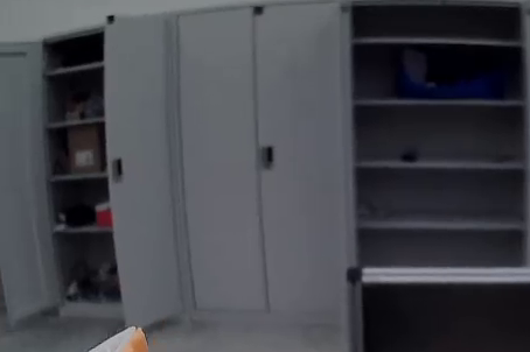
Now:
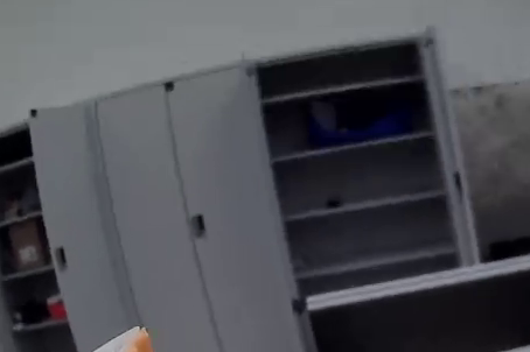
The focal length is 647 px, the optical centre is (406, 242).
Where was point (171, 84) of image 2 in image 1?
[260, 9]
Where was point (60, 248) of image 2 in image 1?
[117, 160]
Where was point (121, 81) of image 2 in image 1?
out of view
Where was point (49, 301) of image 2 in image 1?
[97, 207]
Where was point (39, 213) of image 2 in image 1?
[101, 120]
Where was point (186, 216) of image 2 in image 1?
[255, 145]
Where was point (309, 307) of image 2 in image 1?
[364, 279]
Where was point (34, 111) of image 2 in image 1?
[111, 17]
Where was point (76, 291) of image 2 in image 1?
[126, 203]
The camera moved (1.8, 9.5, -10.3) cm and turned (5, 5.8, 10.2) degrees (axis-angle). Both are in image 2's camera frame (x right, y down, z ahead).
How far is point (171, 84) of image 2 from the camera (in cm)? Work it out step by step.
Same point in image 1: (260, 9)
Lens distortion: too large to triangulate
Depth ~ 338.8 cm
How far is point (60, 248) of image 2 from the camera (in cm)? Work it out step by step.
Same point in image 1: (117, 160)
Lens distortion: too large to triangulate
Depth ~ 304.0 cm
